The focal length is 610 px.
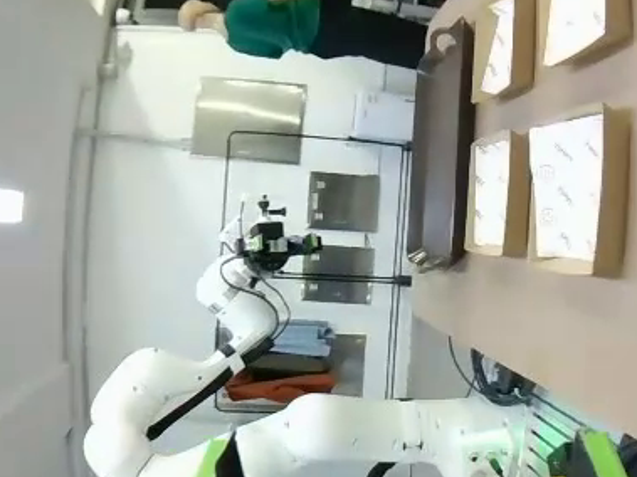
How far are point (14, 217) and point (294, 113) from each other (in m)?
2.17

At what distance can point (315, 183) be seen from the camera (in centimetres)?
449.0

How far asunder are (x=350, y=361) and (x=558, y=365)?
3995 millimetres

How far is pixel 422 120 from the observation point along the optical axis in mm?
1121

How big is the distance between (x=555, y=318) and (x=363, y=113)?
4022 mm

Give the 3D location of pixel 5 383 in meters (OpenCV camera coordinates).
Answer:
(-1.760, 0.767, 3.033)

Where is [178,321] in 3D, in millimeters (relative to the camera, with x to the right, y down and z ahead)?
(-1042, 602, 4425)

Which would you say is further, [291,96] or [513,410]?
[291,96]

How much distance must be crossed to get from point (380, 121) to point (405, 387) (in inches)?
78.83

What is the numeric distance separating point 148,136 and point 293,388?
6.990 ft

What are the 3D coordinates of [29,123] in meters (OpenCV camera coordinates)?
(-1.697, -0.680, 3.263)

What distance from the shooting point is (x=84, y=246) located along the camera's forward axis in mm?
4303

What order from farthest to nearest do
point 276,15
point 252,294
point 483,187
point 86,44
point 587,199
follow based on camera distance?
point 86,44 → point 276,15 → point 252,294 → point 483,187 → point 587,199

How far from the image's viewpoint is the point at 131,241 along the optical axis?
4.43m

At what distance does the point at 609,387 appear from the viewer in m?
0.45

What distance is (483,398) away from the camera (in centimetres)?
99.5

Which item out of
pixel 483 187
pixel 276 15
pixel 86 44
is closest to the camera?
pixel 483 187

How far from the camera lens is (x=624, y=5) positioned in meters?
0.44

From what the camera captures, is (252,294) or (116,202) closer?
(252,294)

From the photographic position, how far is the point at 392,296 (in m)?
4.50

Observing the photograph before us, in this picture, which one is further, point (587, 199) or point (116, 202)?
point (116, 202)

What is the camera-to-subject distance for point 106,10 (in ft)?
13.72

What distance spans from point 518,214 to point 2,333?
312.7 centimetres
